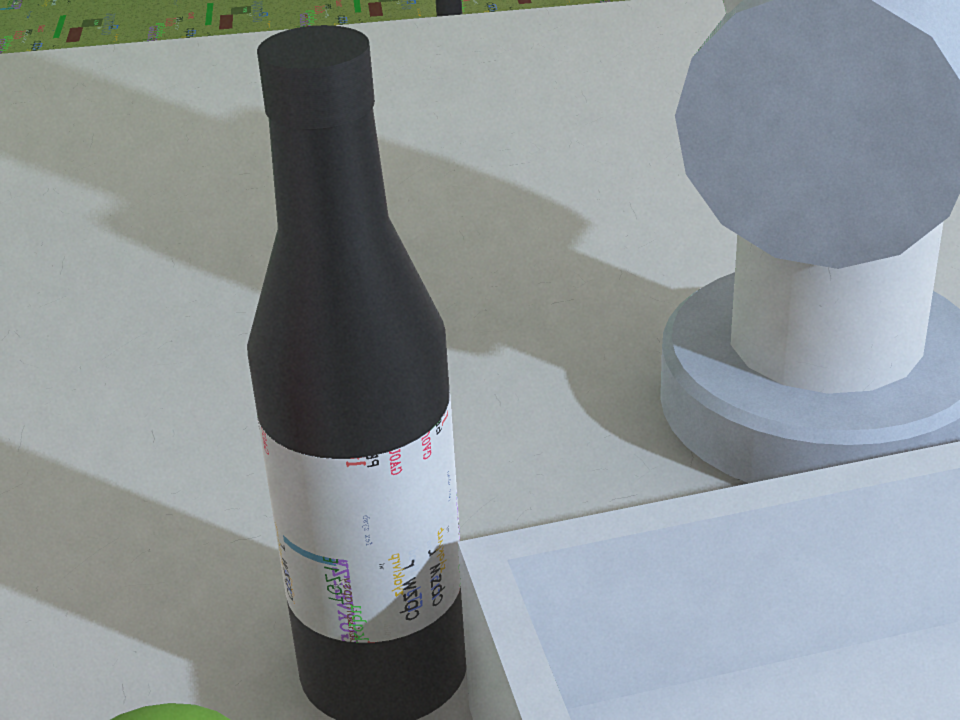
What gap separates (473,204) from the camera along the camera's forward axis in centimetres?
80.1

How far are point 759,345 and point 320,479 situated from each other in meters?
0.225

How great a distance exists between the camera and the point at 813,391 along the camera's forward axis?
1.918ft

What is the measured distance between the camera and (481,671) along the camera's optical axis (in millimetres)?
457

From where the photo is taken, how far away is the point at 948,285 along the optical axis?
711 millimetres

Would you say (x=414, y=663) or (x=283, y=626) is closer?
(x=414, y=663)

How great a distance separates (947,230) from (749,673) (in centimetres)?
34.0

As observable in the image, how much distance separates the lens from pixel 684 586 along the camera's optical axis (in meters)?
0.476

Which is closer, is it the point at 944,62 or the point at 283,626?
the point at 944,62

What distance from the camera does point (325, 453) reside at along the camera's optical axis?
1.413ft

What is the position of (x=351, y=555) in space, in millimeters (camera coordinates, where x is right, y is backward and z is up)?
(-40, -452, -60)

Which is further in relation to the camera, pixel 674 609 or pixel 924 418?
pixel 924 418

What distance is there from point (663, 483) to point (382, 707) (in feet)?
0.540

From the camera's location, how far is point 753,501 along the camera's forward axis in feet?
1.538

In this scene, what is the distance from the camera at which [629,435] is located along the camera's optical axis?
62.4 cm

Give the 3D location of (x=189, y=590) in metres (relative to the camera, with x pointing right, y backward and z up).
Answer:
(-0.110, -0.556, -0.087)

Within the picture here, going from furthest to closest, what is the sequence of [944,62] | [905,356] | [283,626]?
[905,356] > [283,626] > [944,62]

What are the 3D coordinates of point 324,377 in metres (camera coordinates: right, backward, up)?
(-0.044, -0.417, -0.005)

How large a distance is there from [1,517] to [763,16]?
0.357 m

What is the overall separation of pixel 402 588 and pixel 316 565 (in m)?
0.028

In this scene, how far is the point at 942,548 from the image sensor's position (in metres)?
0.497

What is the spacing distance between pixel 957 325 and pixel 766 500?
0.641ft

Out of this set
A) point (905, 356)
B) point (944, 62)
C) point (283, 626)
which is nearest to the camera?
point (944, 62)
